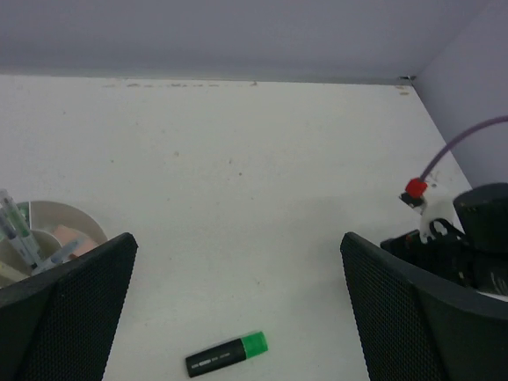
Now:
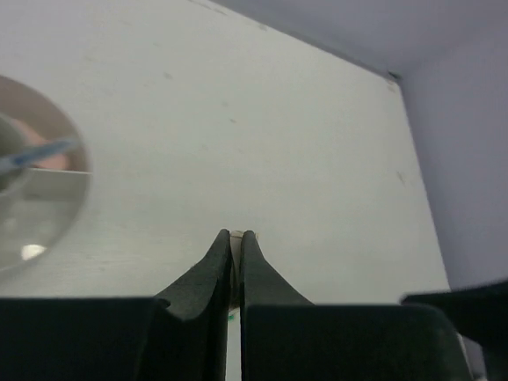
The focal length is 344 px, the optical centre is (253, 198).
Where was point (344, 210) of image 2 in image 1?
[370, 225]
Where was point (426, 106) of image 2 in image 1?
[447, 95]
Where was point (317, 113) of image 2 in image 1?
[323, 141]
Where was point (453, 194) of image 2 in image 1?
[501, 176]
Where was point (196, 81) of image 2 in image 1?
[201, 151]
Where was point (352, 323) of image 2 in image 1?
on the gripper
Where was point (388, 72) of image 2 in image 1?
[399, 78]
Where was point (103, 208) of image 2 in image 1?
[141, 275]
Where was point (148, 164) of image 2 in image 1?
[171, 231]
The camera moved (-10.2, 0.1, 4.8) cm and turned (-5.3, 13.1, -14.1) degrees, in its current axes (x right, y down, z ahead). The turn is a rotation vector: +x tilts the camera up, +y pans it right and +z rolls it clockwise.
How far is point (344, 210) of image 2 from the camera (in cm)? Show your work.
Match in image 1: (370, 225)
Lens distortion: small
With the camera's turn undone = (370, 225) rotated by (5.3, -13.1, 14.1) degrees = (282, 210)
Disparity in x = 282 - 344 = -62 px
Pixels from centre = 282 - 253 = 29 px
Depth = (focal length * move right - pixels from centre * move ahead) / disparity = (344 * (-10.2) - 29 * 4.8) / (-62) = (-3508.8 - 139.2) / (-62) = -3648 / (-62) = 58.8 cm
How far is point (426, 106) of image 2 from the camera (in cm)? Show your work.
Match in image 1: (447, 95)
Lens distortion: small
With the camera's turn undone = (447, 95) rotated by (5.3, -13.1, 14.1) degrees = (378, 110)
Disparity in x = 378 - 426 = -48 px
Pixels from centre = 378 - 253 = 125 px
Depth = (focal length * move right - pixels from centre * move ahead) / disparity = (344 * (-10.2) - 125 * 4.8) / (-48) = (-3508.8 - 600) / (-48) = -4108.8 / (-48) = 85.6 cm
